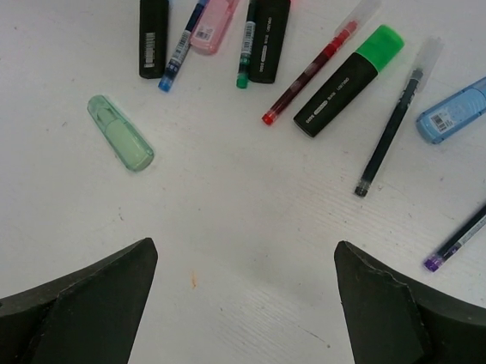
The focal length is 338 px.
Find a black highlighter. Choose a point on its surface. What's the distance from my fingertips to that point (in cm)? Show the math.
Where the fingertips would meet: pixel (244, 248), depth ≈ 14.9 cm
Black highlighter: pixel (153, 35), depth ≈ 30.3 cm
Ahead = object depth − fingertip depth = 30.3 − 14.9 = 15.4 cm
Right of the fingertips ≈ -8.9 cm
Down from the fingertips ≈ -17.6 cm
Total distance = √(ahead² + right² + down²) = √(15.4² + (-8.9)² + (-17.6)²) = 25.0 cm
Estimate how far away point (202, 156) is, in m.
0.297
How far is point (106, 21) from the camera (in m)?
0.329
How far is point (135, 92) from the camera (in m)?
0.315
